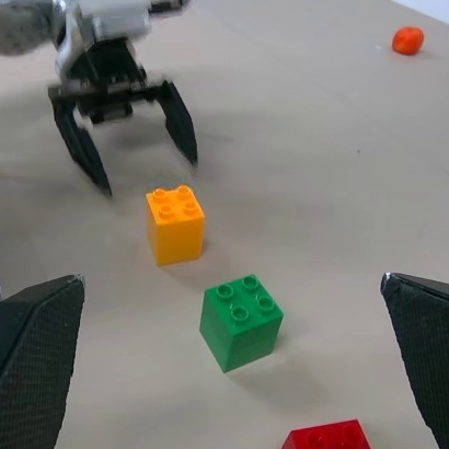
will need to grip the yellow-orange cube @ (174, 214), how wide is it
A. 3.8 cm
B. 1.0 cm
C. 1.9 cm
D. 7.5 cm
A
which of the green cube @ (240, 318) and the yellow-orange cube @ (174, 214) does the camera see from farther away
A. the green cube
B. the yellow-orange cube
B
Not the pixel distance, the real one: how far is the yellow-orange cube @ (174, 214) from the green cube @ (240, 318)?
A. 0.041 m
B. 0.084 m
B
